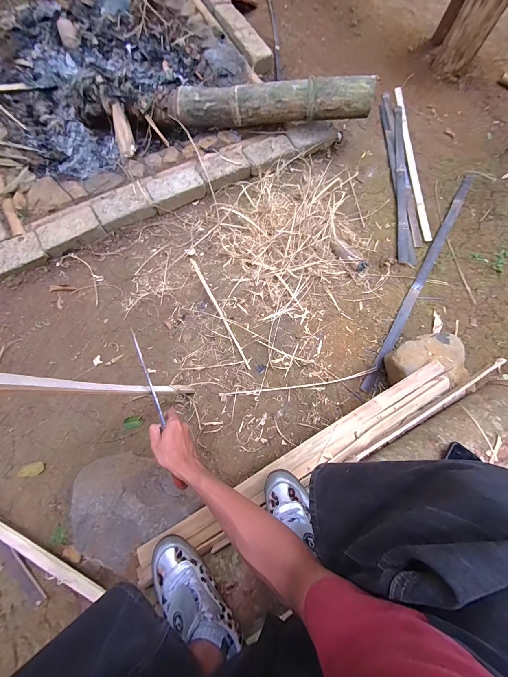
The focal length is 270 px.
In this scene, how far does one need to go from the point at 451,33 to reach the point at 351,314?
56.73 inches

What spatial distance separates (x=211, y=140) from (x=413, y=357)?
1162 millimetres

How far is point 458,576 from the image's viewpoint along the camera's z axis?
0.657ft

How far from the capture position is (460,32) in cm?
122.6

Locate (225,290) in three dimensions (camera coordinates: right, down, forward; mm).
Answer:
(-105, -180, 1023)

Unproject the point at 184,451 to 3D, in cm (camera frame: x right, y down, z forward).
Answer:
(-13.2, 21.4, 52.0)

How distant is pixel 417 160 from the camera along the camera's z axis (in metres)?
1.234

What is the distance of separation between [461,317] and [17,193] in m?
1.733

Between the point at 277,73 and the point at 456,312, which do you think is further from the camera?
the point at 277,73

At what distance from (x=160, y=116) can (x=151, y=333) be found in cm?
88.8

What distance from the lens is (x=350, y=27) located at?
1464 mm

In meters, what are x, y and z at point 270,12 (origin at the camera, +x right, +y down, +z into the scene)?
(0.086, -1.750, 1.474)

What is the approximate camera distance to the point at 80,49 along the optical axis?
1.239m

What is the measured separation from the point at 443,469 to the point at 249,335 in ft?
2.429

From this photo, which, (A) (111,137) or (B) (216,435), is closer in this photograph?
(B) (216,435)

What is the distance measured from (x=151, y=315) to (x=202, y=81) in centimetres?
118.1

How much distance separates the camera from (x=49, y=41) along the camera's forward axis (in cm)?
130.6

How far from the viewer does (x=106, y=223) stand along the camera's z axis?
3.338ft

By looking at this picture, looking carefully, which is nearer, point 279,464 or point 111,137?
point 279,464

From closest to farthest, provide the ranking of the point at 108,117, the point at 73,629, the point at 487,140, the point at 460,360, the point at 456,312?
the point at 73,629, the point at 460,360, the point at 456,312, the point at 108,117, the point at 487,140

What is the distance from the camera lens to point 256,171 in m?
1.137

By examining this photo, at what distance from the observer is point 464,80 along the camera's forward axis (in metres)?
1.335

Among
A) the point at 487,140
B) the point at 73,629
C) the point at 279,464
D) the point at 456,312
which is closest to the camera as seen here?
the point at 73,629
